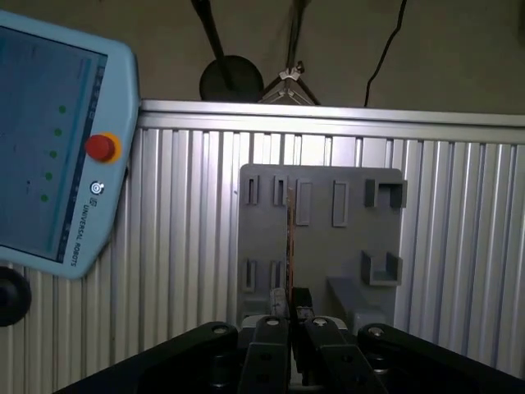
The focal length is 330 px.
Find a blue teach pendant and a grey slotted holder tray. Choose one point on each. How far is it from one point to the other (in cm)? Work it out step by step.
Blue teach pendant: at (49, 147), depth ≈ 39.1 cm
Grey slotted holder tray: at (328, 245), depth ≈ 41.9 cm
Offset in the image plane ≈ 36.6 cm
Depth offset = 41.9 - 39.1 = 2.8 cm
Distance = √(offset in the image plane² + depth offset²) = √(36.6² + 2.8²) = 36.7 cm
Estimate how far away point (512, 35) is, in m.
1.228
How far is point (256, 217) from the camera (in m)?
0.418
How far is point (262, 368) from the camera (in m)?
0.084
